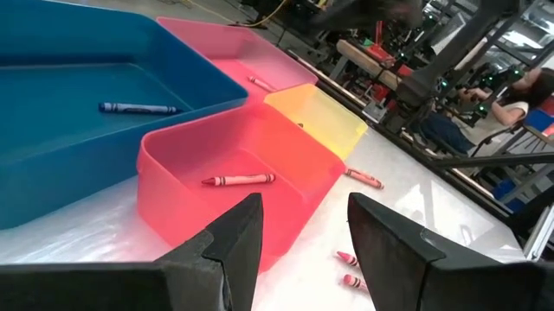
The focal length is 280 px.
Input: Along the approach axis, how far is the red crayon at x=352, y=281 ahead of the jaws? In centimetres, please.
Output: About 12.4 centimetres.
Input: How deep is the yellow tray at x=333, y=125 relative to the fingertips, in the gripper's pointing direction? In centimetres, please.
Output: About 40.8 centimetres.
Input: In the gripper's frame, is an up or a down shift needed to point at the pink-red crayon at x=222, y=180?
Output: Down.
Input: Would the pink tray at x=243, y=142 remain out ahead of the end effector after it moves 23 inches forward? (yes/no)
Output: No.
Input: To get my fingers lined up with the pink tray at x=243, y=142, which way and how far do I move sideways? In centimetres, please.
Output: Left by 5.7 centimetres.
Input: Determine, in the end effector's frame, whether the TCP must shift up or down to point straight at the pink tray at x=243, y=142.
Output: Down.
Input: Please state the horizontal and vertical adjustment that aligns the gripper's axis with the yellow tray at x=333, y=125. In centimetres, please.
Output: Right by 8.7 centimetres, down by 6.3 centimetres.
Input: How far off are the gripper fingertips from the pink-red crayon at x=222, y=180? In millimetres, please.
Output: About 199 millimetres.
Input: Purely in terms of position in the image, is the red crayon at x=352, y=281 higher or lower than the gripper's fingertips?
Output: Lower.
